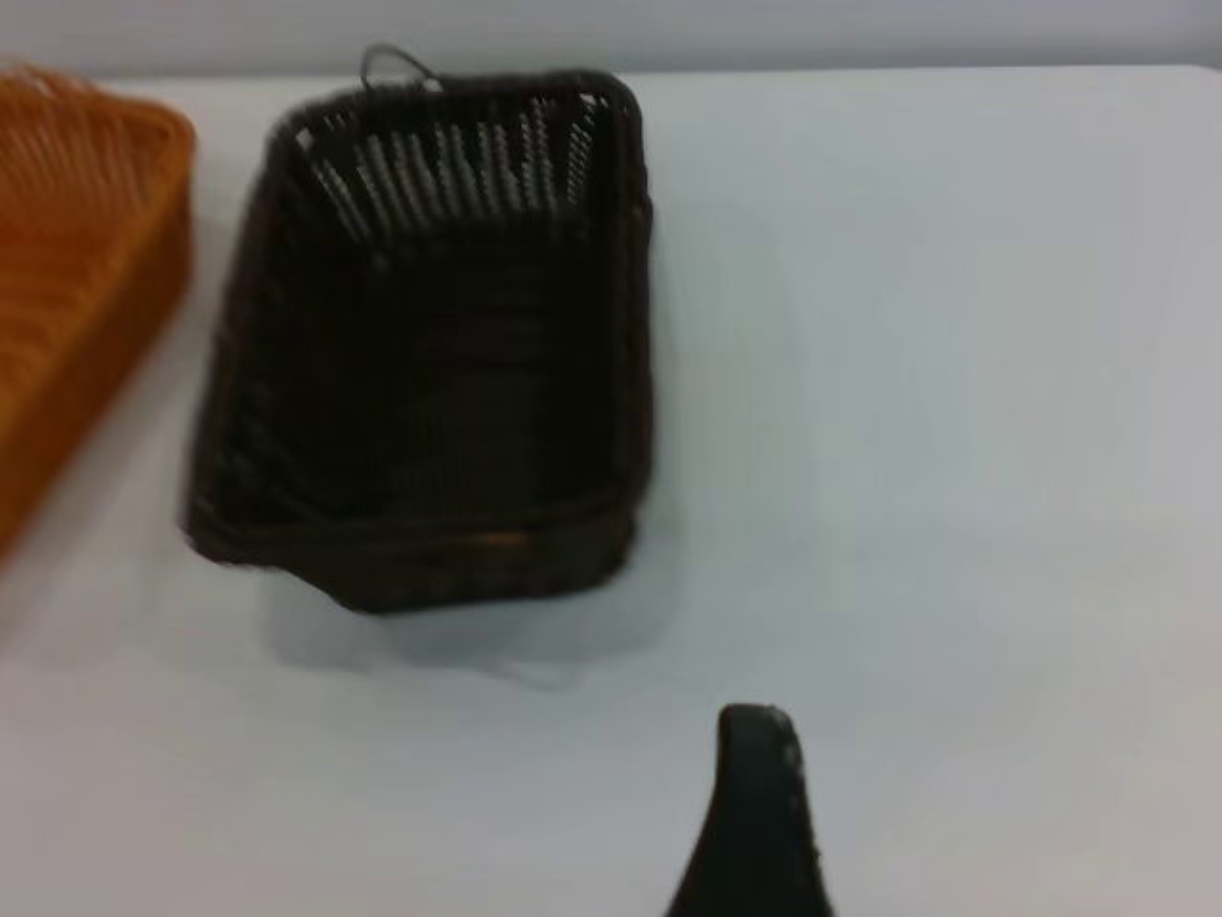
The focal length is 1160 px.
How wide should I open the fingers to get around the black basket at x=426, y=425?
18.8 centimetres

